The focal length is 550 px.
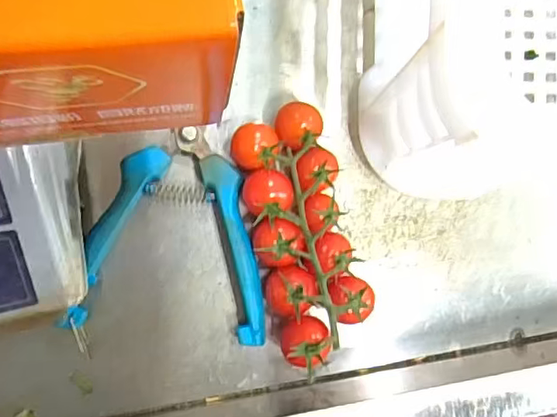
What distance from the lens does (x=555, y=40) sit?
1.055 ft

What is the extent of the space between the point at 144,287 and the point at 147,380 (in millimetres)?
51

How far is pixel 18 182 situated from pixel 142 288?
100 mm

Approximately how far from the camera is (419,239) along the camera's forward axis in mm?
328

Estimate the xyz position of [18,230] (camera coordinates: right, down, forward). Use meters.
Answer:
(-0.113, 0.010, 0.237)

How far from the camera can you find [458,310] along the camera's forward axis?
32.8 cm

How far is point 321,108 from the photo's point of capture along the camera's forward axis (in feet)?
1.07

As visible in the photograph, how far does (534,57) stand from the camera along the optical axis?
32.2 cm

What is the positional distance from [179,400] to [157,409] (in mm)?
14

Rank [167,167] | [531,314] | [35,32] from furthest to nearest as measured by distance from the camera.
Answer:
[531,314] → [167,167] → [35,32]

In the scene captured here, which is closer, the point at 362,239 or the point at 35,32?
the point at 35,32

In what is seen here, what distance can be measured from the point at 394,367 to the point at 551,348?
100 millimetres

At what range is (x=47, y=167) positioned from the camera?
0.798 feet

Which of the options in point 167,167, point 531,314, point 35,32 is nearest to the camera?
point 35,32

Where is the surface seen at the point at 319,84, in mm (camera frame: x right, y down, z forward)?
(24, -74, 326)

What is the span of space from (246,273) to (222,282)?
20 millimetres

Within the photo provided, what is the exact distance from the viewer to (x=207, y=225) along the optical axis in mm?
310

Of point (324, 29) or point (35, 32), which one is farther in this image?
point (324, 29)

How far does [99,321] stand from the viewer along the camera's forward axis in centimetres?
30.1

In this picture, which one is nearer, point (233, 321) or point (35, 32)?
point (35, 32)

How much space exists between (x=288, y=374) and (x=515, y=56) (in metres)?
0.23

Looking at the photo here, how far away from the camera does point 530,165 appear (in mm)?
334

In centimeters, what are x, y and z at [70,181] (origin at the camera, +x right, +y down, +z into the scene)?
(-10.1, -1.3, 26.5)
